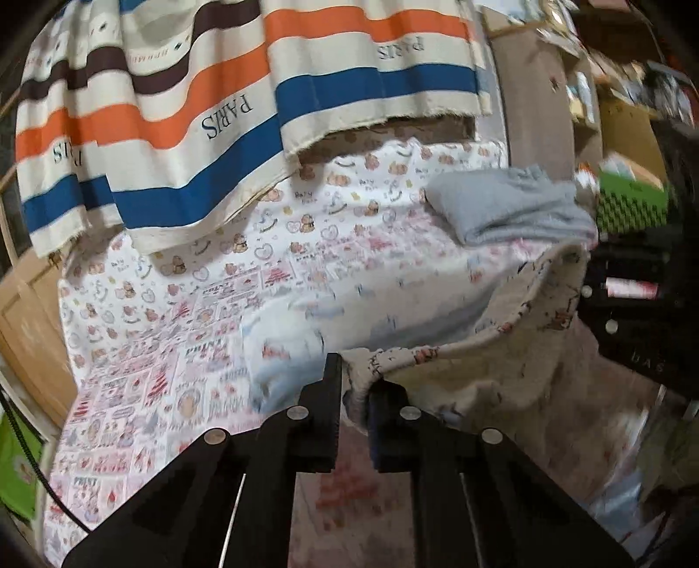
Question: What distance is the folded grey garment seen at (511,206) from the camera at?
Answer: Approximately 34.5 cm.

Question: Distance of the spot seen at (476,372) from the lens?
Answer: Approximately 12.1 cm.

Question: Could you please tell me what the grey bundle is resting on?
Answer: The patterned cloth

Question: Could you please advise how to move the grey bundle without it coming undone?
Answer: Support it from underneath

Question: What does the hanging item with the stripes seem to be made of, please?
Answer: Fabric

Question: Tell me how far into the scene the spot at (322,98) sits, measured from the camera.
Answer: Approximately 34.8 cm.

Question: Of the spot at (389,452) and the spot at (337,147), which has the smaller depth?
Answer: The spot at (389,452).

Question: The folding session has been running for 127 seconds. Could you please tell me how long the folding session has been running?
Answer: 127 seconds

